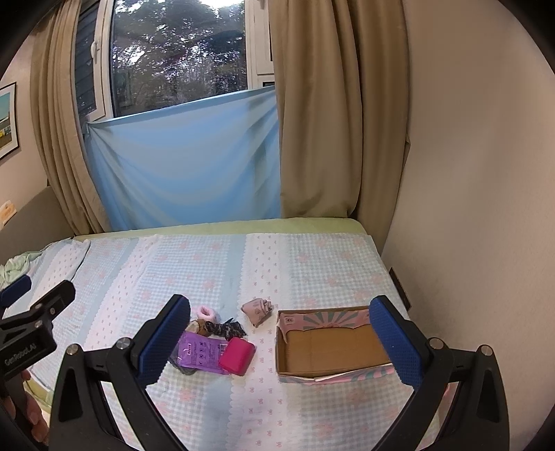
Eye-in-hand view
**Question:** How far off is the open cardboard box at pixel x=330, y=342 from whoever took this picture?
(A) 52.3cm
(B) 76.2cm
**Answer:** A

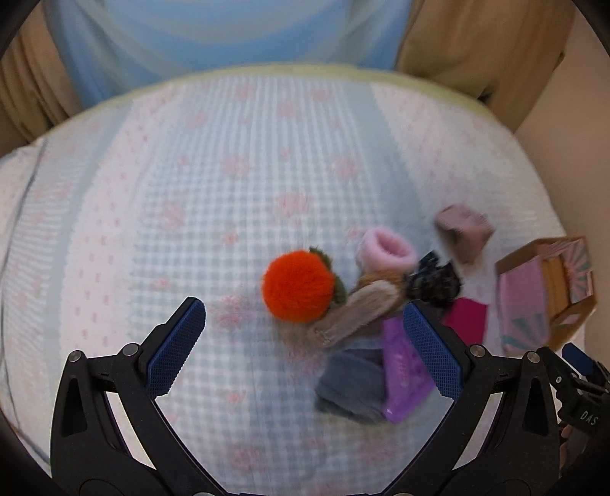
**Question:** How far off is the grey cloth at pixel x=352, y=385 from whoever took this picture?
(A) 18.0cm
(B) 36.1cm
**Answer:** A

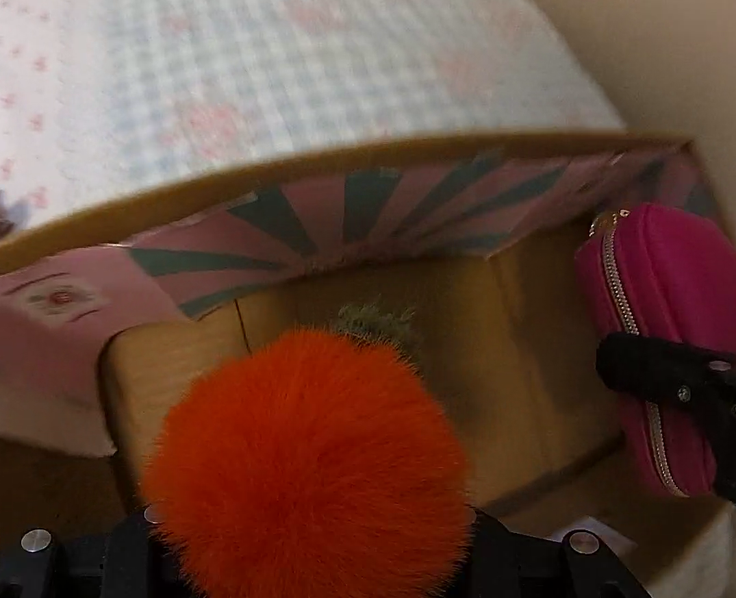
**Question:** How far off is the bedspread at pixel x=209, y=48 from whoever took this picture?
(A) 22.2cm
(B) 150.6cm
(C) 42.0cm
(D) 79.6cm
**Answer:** A

